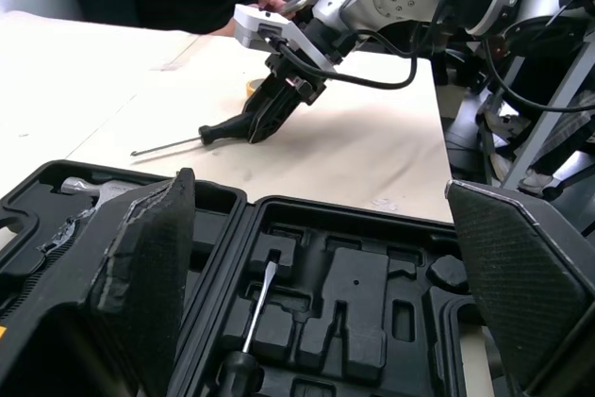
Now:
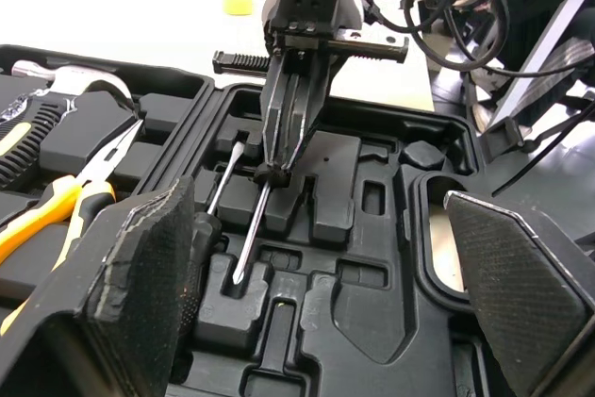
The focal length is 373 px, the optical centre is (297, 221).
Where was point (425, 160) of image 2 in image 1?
[453, 279]
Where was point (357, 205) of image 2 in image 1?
[388, 332]
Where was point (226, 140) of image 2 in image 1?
[260, 261]
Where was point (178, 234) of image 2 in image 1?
on the gripper
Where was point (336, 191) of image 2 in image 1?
[367, 321]
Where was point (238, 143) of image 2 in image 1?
[270, 264]
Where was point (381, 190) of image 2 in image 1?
[410, 310]
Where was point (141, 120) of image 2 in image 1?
hidden
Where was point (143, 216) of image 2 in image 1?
on the gripper
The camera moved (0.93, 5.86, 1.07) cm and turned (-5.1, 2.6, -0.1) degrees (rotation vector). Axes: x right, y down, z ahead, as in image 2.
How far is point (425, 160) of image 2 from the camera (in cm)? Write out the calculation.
Same point in image 1: (453, 279)
Lens distortion: small
Corrected for the turn = (453, 279) rotated by (5.1, -2.6, 0.1) degrees = (432, 245)
Disparity in y = 245 − 160 = 85 px
Pixels from centre = 245 − 221 = 24 px
Depth = (focal length × move down − pixels from centre × move ahead) ÷ disparity = (373 × 5.86 − 24 × 1.07) ÷ 85 = (2185.78 − 25.68) ÷ 85 = 2160.1 ÷ 85 = 25.4 cm
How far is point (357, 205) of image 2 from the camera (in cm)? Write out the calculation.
Same point in image 1: (388, 332)
Lens distortion: small
Corrected for the turn = (388, 332) rotated by (5.1, -2.6, 0.1) degrees = (368, 296)
Disparity in y = 296 − 205 = 91 px
Pixels from centre = 296 − 221 = 75 px
Depth = (focal length × move down − pixels from centre × move ahead) ÷ disparity = (373 × 5.86 − 75 × 1.07) ÷ 91 = (2185.78 − 80.25) ÷ 91 = 2105.53 ÷ 91 = 23.1 cm
